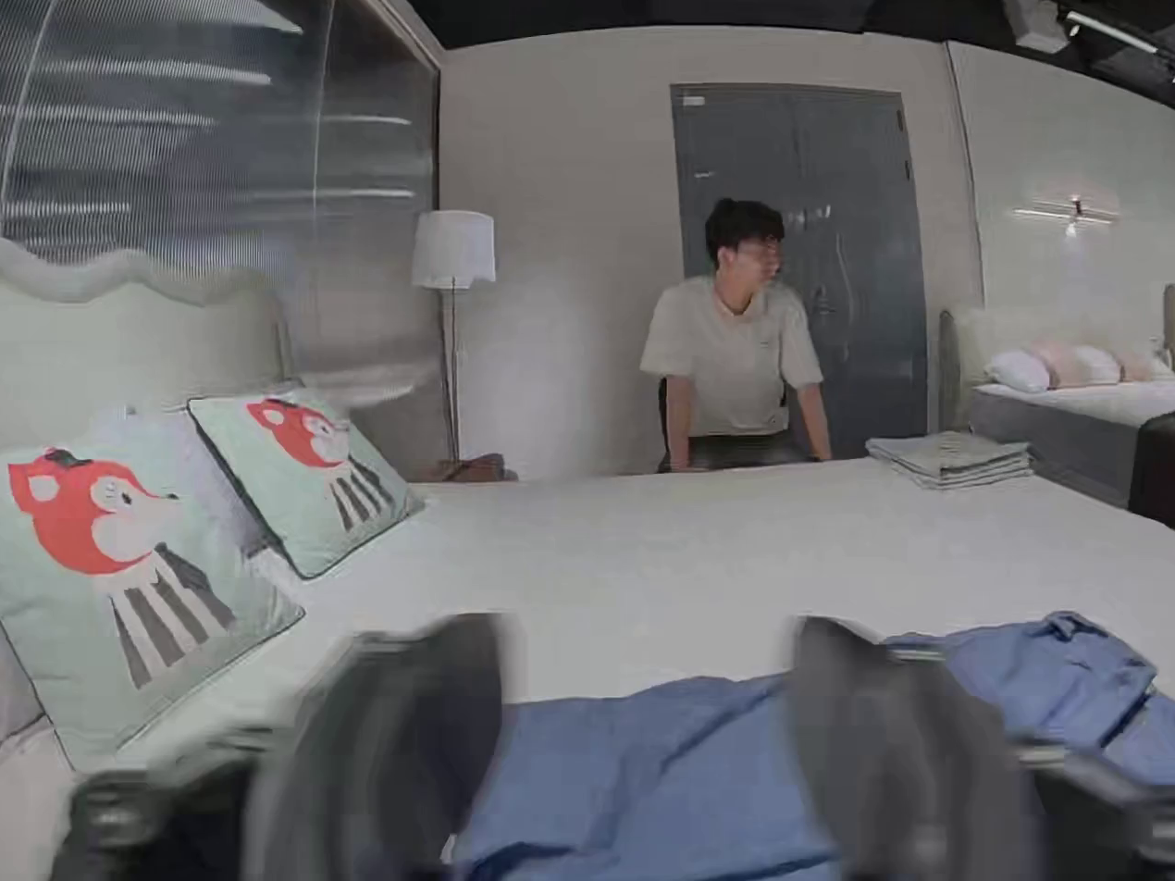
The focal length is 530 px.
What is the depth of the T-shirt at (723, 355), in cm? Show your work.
True size ≈ 49.5 cm
Edges: (642, 357), (814, 354)
Size in the image = √((814 − 642)² + (357 − 354)²) = 172 px
Distance = focal length × true size ÷ size in the image = 530 × 49.5 ÷ 172 = 152.5 cm
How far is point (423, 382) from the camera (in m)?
2.46
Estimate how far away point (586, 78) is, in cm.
265.2
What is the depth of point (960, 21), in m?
2.61
